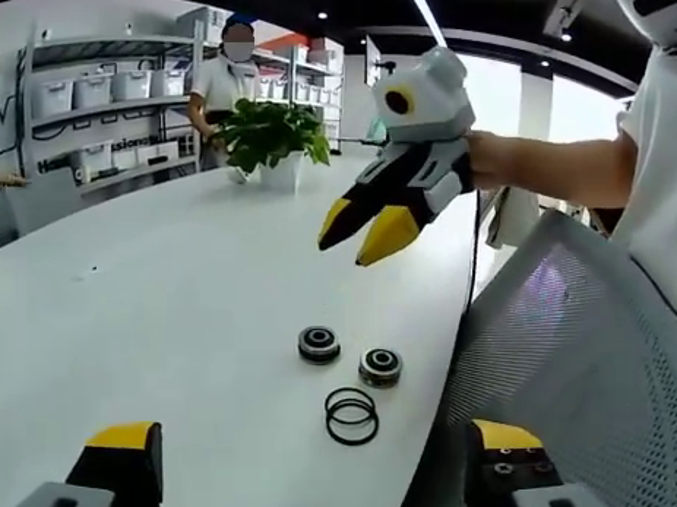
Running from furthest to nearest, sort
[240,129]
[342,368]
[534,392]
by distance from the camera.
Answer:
[240,129], [342,368], [534,392]

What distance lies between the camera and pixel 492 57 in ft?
14.24

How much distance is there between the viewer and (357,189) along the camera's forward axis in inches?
10.17

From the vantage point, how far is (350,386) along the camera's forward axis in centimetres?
26.8

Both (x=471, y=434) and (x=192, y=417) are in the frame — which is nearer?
(x=471, y=434)

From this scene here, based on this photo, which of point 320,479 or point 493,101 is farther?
point 493,101

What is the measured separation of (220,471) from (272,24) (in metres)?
4.94

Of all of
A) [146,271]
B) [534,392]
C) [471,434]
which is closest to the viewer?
[471,434]

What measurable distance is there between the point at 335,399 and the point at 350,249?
0.34m

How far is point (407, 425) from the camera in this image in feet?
0.75

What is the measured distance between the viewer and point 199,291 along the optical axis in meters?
0.40

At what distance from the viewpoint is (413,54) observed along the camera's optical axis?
16.258ft

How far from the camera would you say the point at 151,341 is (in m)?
0.30

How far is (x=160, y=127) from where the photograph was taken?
8.048 feet

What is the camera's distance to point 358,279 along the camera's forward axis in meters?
0.46

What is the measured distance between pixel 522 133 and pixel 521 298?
5801 millimetres

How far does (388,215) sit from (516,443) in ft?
0.53

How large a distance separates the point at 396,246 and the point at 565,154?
0.24m

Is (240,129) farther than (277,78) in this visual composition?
No

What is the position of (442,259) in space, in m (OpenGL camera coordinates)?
(0.191, -0.008, -0.548)

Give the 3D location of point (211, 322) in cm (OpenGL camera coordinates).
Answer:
(-15.2, -8.0, -34.0)

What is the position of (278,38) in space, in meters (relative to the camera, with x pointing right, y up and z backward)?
(-0.832, 3.242, -3.736)

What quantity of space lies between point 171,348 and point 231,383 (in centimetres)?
9.1
